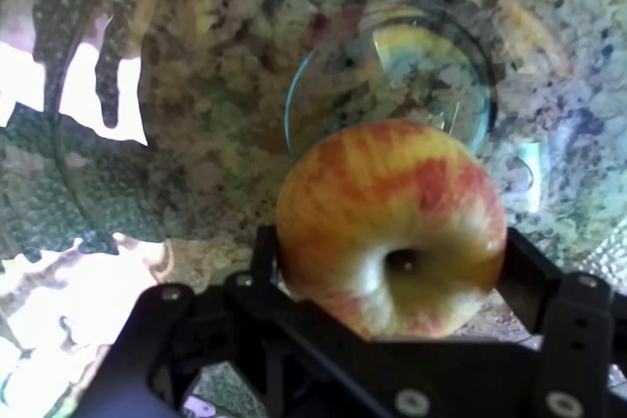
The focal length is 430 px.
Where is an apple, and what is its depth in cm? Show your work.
Position in the image: (391, 224)
Edges: (277, 229), (506, 227)
Apparent size = sqrt((506 - 277)^2 + (229 - 227)^2) = 229 px
Real size: about 7.5 cm
Distance = focal length * real size / apparent size = 430 * 7.5 / 229 = 14.1 cm
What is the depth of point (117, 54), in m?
0.17
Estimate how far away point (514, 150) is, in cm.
19.3
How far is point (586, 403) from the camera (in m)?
0.07
